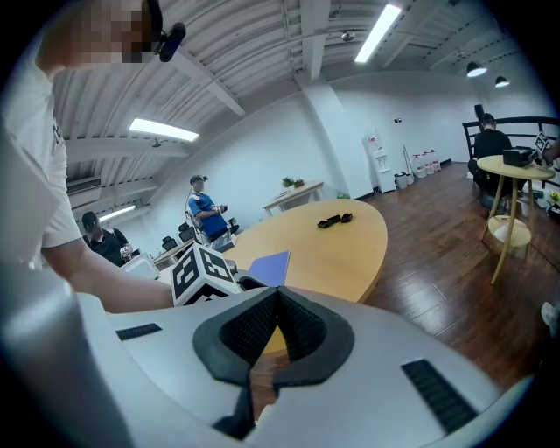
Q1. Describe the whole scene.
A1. This is a wide-angle view of a bright indoor room with white walls, a white beamed ceiling and a dark wooden floor. A light wooden table with a rounded edge stands in front of the gripper, with a blue flat item and a small black object on it. Several people are around the room, including one close by on the left in a white T-shirt and one seated near a small round table on the right.

Q2. I want to know how far pixel x=364, y=149 is from the camera.
A2. 2.3m

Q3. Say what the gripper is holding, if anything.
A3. Nothing

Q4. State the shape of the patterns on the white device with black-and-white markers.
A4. Square

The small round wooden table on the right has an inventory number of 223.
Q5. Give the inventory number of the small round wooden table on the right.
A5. 223

